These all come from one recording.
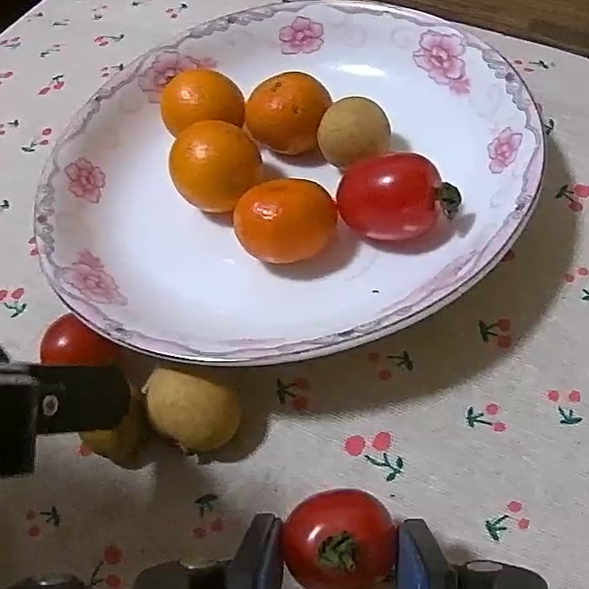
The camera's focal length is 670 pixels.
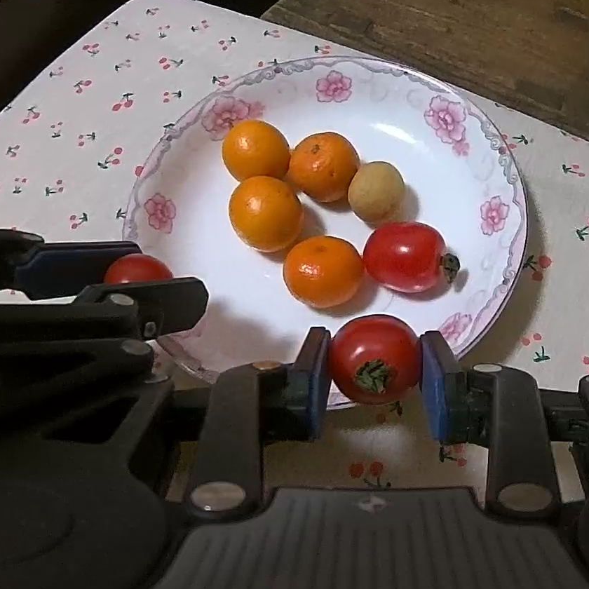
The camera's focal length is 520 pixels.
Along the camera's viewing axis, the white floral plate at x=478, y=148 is 25.0 centimeters out.
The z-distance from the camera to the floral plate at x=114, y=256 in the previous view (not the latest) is 23.6 centimeters.
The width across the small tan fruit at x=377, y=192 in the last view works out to 2.6 centimeters.
